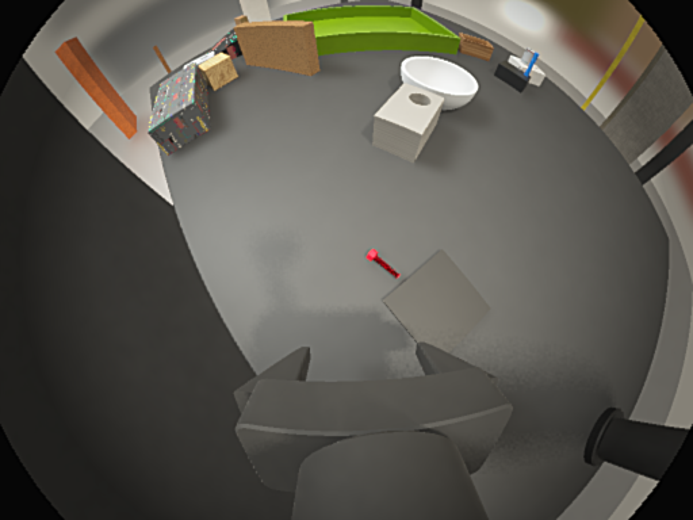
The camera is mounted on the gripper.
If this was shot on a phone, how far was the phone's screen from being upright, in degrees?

73 degrees

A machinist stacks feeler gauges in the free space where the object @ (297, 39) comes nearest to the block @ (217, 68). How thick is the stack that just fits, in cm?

3.5 centimeters

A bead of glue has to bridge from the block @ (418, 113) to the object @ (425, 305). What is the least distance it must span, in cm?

10.3 centimeters

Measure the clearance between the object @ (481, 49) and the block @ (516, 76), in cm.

4.3 centimeters

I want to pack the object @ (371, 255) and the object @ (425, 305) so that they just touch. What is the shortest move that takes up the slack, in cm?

0.6 centimeters

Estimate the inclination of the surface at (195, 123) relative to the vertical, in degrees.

0 degrees

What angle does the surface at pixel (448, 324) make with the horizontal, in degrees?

0 degrees

